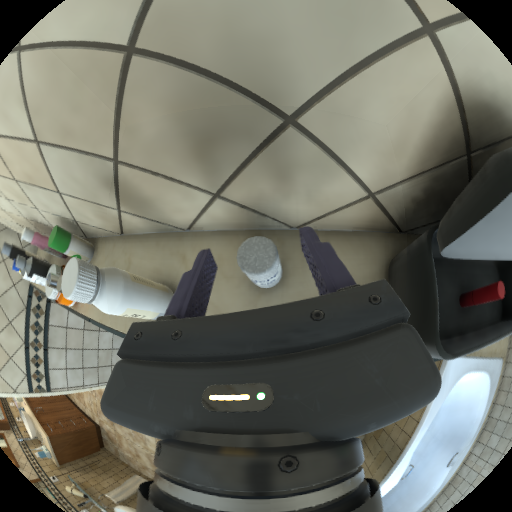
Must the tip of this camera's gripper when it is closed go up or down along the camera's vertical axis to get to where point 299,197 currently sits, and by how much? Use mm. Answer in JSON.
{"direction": "up", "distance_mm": 47}

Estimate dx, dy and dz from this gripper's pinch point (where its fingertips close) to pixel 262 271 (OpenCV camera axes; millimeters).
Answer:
(5, 18, 2)

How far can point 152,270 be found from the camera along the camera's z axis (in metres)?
0.246

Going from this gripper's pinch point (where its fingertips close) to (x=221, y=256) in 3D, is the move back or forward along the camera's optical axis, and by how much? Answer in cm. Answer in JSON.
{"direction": "forward", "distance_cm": 8.0}

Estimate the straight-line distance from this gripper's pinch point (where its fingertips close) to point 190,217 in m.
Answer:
0.109

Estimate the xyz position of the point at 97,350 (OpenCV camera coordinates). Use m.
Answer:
(-0.817, 0.487, 0.668)

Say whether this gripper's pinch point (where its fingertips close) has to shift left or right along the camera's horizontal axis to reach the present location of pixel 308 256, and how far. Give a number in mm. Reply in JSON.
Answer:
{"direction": "right", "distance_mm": 34}

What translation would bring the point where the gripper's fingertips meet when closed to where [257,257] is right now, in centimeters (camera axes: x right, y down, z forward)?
(0.1, 0.7, 0.6)

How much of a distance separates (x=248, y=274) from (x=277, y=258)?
0.027 metres

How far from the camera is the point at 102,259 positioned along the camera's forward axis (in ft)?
0.911

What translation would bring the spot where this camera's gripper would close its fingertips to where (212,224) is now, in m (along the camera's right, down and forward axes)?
(-0.054, -0.033, 0.079)

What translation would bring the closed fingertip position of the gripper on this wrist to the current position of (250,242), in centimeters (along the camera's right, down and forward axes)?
(-0.5, -0.6, 1.2)

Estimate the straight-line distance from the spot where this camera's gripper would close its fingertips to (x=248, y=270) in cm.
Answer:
1.9

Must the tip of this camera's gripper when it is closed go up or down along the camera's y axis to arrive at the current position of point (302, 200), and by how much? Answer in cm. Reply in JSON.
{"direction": "up", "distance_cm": 4.6}

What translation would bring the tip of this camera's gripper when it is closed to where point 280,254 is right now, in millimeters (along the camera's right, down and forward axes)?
(28, 4, 67)

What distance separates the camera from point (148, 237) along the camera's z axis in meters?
0.267

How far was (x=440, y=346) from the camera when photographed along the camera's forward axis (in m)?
0.083

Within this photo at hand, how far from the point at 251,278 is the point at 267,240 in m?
0.038

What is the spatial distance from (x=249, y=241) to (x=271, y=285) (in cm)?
6.1

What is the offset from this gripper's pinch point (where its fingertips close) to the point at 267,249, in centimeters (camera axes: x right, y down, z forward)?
(0.9, 0.0, 0.7)
